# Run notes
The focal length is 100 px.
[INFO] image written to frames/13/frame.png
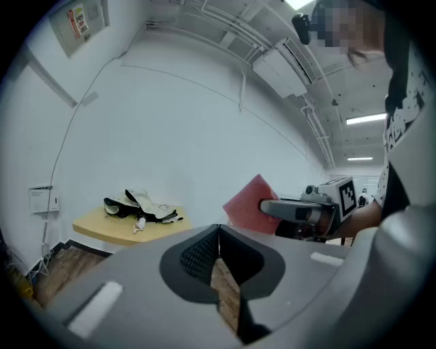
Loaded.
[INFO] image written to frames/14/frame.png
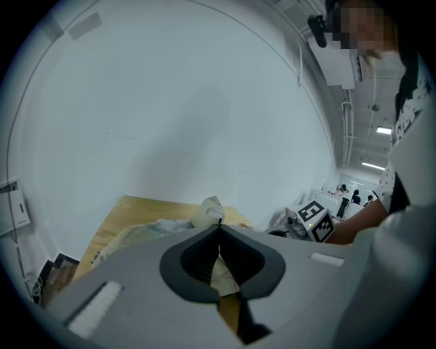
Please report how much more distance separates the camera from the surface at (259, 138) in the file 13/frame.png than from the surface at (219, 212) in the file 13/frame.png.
About 29 centimetres further away.
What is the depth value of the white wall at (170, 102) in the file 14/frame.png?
It's 37 centimetres away.
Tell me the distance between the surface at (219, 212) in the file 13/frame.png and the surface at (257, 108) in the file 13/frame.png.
166 centimetres
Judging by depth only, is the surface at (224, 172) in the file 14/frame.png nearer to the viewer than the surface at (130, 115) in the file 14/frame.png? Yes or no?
No.
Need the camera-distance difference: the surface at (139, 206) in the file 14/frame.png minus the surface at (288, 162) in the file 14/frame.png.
Close to -49 centimetres.
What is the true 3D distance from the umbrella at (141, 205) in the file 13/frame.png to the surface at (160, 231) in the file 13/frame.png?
Looks like 18 centimetres.
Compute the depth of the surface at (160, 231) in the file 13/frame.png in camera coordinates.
The depth is 43 centimetres.
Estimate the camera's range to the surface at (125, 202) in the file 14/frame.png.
33 centimetres from the camera.
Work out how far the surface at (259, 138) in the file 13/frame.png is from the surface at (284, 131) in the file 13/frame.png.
Somewhere around 89 centimetres.
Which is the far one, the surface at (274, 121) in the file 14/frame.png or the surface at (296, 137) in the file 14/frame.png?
The surface at (296, 137) in the file 14/frame.png is the more distant one.
